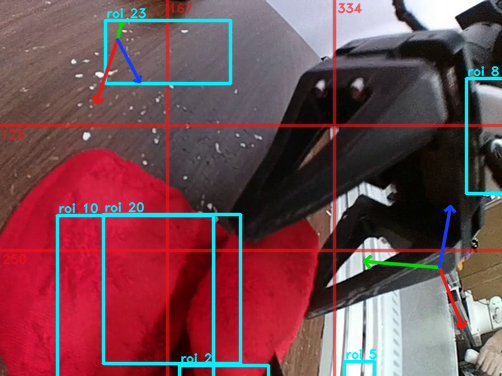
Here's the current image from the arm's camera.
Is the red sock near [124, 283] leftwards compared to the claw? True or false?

True.

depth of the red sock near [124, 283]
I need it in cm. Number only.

8.3

